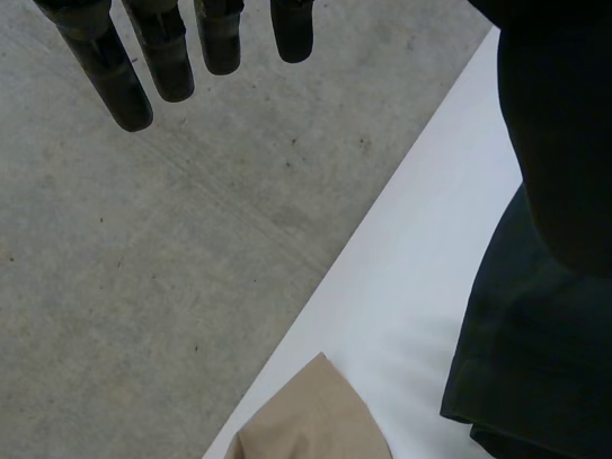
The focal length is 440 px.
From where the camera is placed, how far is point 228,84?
2.246 feet

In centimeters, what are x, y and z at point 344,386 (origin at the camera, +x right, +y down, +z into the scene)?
(3.5, 14.4, 40.5)

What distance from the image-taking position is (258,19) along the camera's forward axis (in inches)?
27.72

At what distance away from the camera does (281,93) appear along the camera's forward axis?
709 millimetres

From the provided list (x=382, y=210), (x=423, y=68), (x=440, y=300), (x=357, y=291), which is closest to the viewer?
(x=440, y=300)

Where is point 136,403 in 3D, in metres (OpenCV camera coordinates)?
(-0.239, 0.246, 0.624)

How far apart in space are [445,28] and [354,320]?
1.962 feet

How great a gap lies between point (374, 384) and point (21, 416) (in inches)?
19.49

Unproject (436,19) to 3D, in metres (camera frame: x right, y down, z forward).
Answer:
(0.238, -0.383, 0.800)

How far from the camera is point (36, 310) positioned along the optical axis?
0.59 metres

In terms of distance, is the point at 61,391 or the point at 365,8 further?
the point at 365,8

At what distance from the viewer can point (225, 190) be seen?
2.218 feet

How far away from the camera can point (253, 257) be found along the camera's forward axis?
2.238 ft

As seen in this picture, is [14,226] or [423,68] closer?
[14,226]

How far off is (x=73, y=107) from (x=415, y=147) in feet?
1.74

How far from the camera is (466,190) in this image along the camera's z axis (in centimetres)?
47.3

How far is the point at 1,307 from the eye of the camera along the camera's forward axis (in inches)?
22.92

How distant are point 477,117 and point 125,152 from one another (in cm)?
49.2

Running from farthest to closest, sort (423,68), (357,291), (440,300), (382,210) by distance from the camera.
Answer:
(423,68) → (382,210) → (357,291) → (440,300)

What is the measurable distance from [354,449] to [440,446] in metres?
0.07

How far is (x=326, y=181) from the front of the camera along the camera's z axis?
2.374ft

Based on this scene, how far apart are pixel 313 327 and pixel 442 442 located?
12.90 inches
